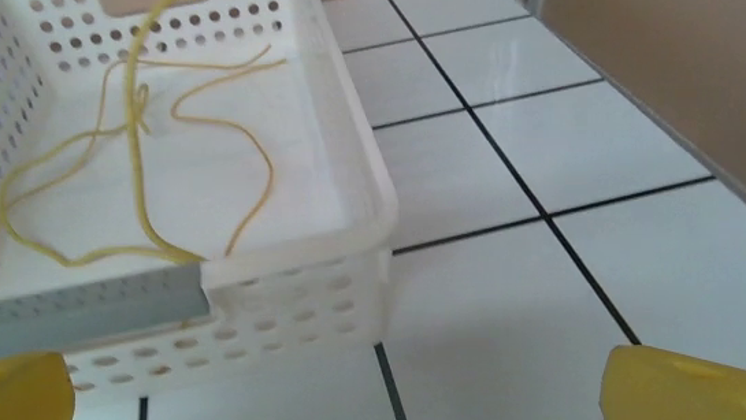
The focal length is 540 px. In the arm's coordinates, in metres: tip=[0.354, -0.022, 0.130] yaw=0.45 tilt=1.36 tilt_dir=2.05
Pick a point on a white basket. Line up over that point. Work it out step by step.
White basket: pixel (13, 90)
Going straight down, the gripper lands: below the picture
Gap right in the picture ≈ -0.215 m
Gap up in the picture ≈ 0.257 m
Picture right, in the arm's axes = (cos(yaw), sin(yaw)) = (cos(0.45), sin(0.45)) = (0.900, 0.435)
Picture up, in the arm's axes = (-sin(yaw), cos(yaw)) = (-0.435, 0.900)
Move = gap right · picture right + gap up · picture up = -0.215 · (0.900, 0.435) + 0.257 · (-0.435, 0.900) = (-0.305, 0.138) m
New position = tip + move = (0.354, -0.022) + (-0.305, 0.138) = (0.049, 0.116) m
Distance to move = √((-0.305)² + 0.138²) = 0.335 m
Already lined up (within 0.02 m)? 0.335 ≥ 0.02, so no
